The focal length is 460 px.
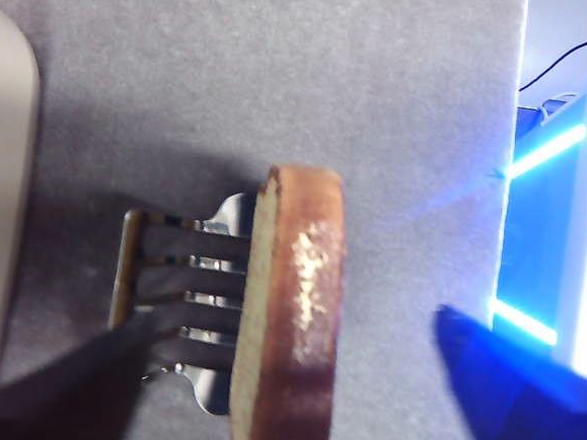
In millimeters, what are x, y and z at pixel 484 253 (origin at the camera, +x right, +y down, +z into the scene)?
(101, 18, 243)

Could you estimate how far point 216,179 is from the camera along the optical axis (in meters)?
0.252

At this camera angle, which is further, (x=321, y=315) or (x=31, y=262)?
(x=31, y=262)

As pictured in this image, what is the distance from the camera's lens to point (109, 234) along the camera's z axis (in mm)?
253

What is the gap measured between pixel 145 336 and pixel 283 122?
6.23 inches

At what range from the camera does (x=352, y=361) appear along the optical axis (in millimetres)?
244

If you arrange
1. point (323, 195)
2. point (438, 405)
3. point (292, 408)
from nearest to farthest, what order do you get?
1. point (292, 408)
2. point (323, 195)
3. point (438, 405)

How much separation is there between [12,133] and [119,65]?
2.66 inches

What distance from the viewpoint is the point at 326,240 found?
0.355 ft

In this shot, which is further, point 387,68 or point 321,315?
point 387,68

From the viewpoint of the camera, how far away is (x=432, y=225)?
0.245 metres

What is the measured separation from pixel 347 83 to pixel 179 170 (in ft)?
0.336

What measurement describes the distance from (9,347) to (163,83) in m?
0.167

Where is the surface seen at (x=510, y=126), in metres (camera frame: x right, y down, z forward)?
(0.115, -0.050, 0.245)

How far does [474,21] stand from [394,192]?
0.328 feet

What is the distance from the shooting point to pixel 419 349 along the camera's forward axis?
9.54 inches

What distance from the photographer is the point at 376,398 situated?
0.243 m

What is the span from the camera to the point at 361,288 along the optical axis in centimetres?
24.5

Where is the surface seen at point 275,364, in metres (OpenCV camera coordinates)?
(-0.004, 0.030, 0.096)

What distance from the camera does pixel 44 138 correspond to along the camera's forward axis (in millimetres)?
257

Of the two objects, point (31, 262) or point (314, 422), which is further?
point (31, 262)

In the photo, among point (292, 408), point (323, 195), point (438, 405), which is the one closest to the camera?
point (292, 408)

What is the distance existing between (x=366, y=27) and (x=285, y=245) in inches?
7.30
